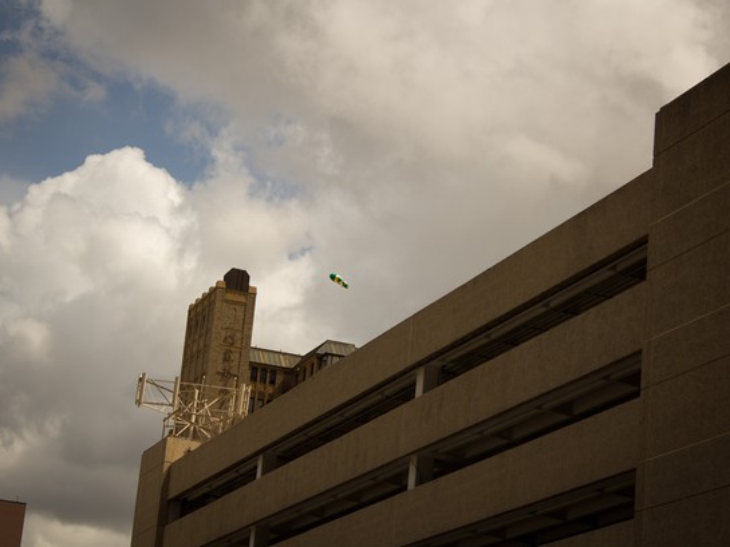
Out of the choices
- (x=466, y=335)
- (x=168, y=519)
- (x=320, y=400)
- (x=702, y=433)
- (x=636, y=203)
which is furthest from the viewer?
(x=168, y=519)

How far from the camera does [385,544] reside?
159ft

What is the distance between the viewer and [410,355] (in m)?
50.4

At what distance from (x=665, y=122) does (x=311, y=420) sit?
80.2ft

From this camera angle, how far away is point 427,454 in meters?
48.5

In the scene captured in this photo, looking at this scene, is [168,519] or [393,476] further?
[168,519]

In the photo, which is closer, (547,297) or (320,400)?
(547,297)

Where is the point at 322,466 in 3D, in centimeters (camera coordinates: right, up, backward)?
(-171, -772, -5463)

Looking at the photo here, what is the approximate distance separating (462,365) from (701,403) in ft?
55.0

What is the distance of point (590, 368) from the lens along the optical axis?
39.6m

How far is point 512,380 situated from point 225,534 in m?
22.9

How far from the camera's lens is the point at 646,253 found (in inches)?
1548

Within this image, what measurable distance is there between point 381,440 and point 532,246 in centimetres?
1084

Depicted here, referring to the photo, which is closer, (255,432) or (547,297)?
(547,297)

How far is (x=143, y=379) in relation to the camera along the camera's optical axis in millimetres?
75109

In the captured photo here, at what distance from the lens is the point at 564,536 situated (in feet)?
147

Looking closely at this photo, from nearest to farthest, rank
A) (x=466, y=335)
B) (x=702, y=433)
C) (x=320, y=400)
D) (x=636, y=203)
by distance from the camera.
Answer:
(x=702, y=433)
(x=636, y=203)
(x=466, y=335)
(x=320, y=400)

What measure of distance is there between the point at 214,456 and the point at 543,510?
2642 centimetres

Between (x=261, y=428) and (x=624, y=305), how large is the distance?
1061 inches

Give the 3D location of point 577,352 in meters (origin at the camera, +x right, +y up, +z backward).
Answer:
(6.28, -2.33, -40.30)

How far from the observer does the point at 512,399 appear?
4320 cm

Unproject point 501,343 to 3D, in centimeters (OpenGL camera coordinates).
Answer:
(471, -240, -4707)

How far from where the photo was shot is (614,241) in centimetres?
3996
